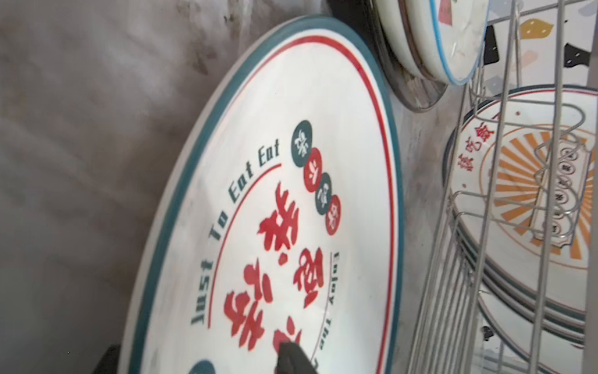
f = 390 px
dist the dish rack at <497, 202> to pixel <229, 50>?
11.5 inches.
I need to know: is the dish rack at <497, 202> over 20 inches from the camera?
Nope.
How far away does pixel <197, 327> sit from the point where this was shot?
4.5 inches.
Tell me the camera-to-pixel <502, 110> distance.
14.7 inches.
